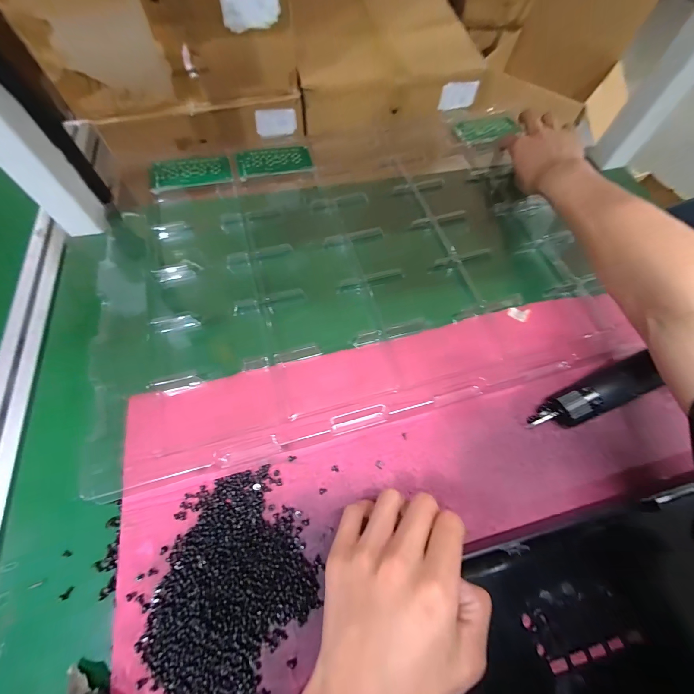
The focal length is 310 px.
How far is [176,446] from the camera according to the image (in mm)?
284

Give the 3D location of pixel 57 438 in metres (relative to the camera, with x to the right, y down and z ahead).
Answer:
(-0.275, 0.087, 0.297)

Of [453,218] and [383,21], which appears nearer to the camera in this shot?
[453,218]

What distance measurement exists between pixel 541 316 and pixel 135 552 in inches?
17.47

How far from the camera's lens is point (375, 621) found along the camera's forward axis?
0.554ft

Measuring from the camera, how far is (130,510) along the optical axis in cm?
25.8

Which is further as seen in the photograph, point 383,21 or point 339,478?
point 383,21

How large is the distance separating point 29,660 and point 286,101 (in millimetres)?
1008

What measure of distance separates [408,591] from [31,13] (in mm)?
974

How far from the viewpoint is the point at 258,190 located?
429 mm

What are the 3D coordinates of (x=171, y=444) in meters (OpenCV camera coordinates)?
(-0.159, 0.089, 0.284)

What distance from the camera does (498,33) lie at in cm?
170.3

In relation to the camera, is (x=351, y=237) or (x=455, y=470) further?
(x=351, y=237)

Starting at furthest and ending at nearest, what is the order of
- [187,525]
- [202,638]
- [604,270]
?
[604,270] → [187,525] → [202,638]

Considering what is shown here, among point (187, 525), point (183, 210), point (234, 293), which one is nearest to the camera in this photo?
point (187, 525)

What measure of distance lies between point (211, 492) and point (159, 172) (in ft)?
1.374

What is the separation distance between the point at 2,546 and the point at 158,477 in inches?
5.01

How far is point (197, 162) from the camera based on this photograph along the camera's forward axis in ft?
1.458

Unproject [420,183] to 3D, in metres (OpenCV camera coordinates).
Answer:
(0.104, -0.231, 0.443)

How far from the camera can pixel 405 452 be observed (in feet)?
0.939

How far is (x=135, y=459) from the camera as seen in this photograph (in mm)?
275

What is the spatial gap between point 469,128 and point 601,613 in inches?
24.11

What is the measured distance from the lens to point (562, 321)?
347 mm
